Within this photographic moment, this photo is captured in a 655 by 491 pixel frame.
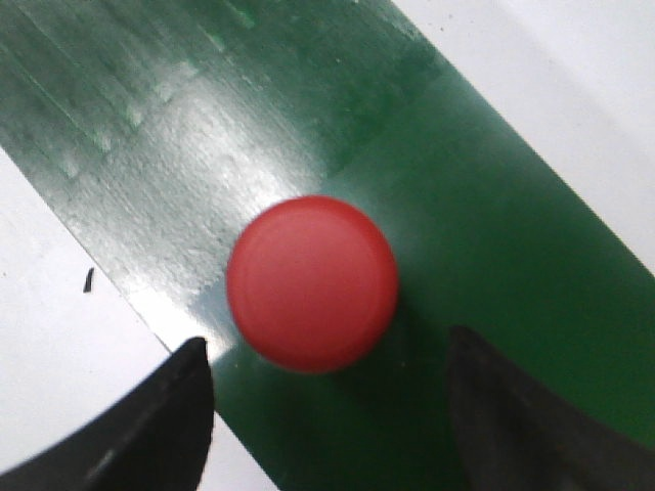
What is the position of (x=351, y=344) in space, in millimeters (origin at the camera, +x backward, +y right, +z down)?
(-119, 6, 26)

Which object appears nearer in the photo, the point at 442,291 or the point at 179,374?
the point at 179,374

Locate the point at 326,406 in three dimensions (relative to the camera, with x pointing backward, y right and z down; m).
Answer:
(-0.178, 0.001, 0.061)

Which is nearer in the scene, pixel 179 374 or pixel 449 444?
pixel 179 374

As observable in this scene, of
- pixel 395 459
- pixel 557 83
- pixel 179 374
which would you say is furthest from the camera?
pixel 557 83

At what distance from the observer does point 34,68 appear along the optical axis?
0.193 metres

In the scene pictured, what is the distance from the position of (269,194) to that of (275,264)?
0.070 m

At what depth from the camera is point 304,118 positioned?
189mm

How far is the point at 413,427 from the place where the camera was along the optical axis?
17.7cm

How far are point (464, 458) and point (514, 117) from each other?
199 mm

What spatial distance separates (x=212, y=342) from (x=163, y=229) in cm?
4.5

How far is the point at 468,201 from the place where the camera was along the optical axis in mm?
184

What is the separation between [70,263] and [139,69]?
0.381 feet

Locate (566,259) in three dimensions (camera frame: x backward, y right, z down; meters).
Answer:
(-0.181, 0.086, 0.009)

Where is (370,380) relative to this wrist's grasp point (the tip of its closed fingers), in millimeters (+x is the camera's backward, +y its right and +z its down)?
(-62, 13, 20)

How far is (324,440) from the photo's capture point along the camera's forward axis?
177 mm

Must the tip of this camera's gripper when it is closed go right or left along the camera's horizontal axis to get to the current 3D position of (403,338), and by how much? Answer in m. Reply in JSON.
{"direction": "right", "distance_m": 0.025}

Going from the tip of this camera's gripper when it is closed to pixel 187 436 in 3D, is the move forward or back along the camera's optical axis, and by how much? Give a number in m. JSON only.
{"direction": "back", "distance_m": 0.020}

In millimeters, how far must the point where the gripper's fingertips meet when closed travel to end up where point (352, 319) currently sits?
12

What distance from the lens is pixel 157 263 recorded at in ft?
0.605

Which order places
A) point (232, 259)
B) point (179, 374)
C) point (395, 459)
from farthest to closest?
point (395, 459) > point (232, 259) > point (179, 374)

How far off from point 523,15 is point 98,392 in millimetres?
288

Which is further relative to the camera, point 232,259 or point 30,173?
point 30,173

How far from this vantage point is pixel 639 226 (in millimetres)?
254

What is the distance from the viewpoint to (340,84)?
190 millimetres

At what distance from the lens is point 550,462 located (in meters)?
0.068

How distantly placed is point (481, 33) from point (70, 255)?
0.786ft
